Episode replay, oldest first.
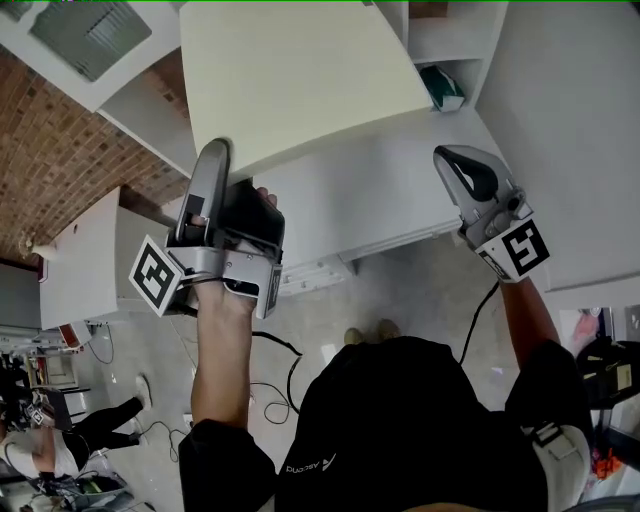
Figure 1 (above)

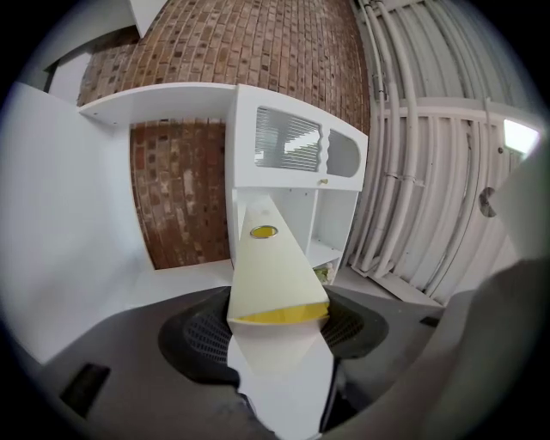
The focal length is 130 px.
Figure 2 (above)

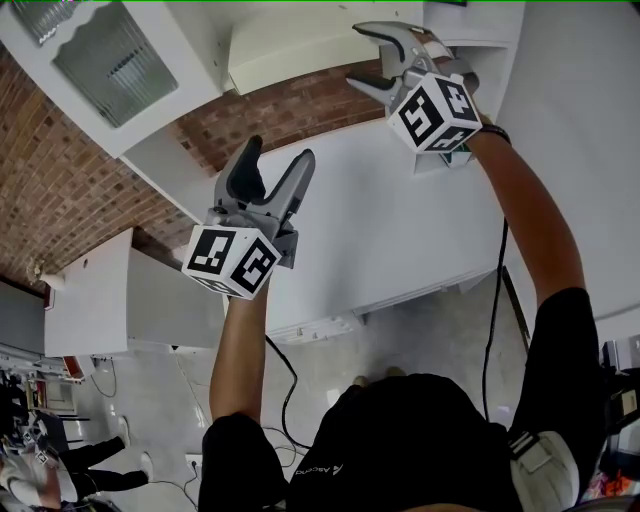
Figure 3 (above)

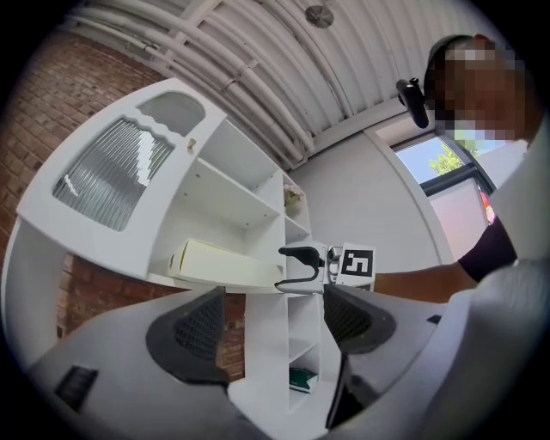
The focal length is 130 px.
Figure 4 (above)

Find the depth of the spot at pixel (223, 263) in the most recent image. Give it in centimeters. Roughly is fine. 22
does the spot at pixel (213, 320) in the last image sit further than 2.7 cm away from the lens yes
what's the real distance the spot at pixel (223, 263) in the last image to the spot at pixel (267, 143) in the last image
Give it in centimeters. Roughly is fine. 132
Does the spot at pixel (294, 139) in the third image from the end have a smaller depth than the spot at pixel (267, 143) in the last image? yes
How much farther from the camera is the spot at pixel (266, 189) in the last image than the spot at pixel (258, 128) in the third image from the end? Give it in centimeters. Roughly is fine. 41
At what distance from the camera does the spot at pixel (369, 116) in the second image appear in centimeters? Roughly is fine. 94
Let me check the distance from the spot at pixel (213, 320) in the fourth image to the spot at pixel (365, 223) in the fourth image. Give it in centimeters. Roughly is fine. 107
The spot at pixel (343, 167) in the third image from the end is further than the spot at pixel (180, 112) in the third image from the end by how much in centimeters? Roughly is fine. 18
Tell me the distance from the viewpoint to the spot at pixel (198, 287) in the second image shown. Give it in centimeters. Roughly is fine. 47
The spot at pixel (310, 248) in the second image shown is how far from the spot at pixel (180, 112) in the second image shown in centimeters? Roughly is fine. 96
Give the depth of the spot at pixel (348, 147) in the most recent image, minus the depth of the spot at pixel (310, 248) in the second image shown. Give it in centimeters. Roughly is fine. 43
